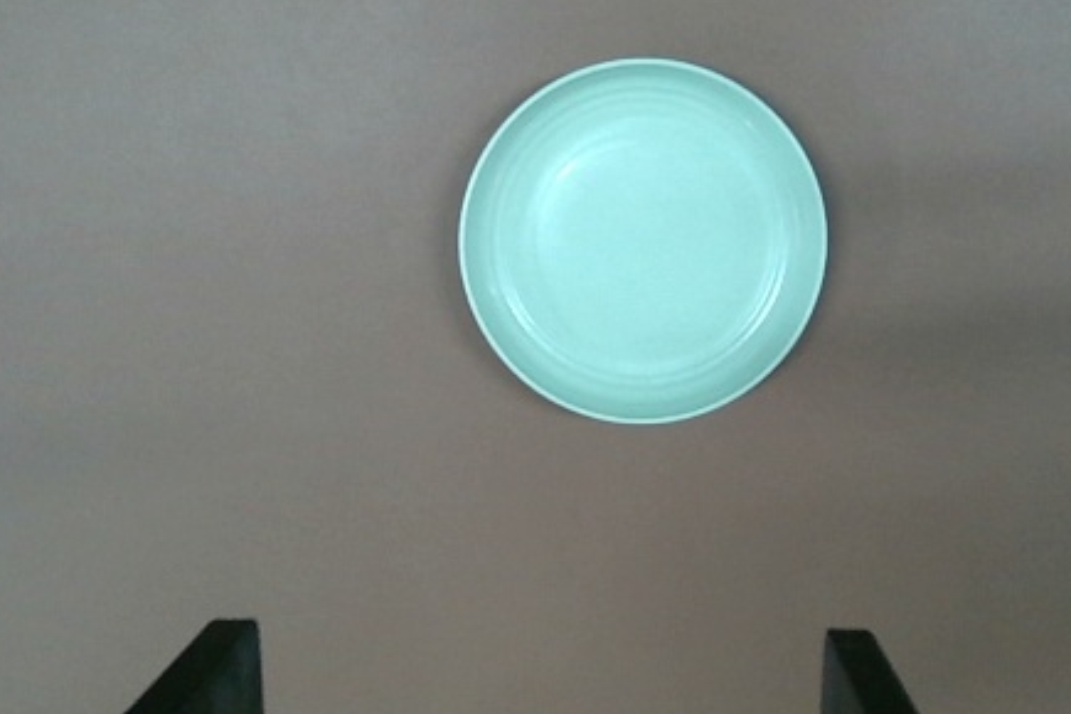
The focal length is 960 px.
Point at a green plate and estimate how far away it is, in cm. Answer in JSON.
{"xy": [641, 225], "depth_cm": 53.9}
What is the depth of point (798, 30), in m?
0.52
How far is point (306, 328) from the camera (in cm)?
55.4
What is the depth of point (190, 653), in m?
0.14
